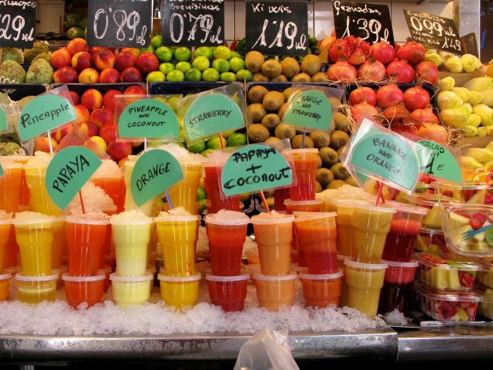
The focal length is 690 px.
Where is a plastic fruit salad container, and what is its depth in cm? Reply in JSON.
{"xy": [446, 271], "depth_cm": 126.1}
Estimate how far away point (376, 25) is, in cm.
265.8
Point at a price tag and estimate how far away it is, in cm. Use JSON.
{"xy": [254, 170], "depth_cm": 125.0}
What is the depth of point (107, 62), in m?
2.559
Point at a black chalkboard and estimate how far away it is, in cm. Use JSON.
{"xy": [3, 21], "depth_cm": 240.8}
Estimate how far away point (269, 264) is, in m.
1.239
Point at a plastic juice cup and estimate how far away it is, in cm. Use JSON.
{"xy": [226, 241], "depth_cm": 122.7}
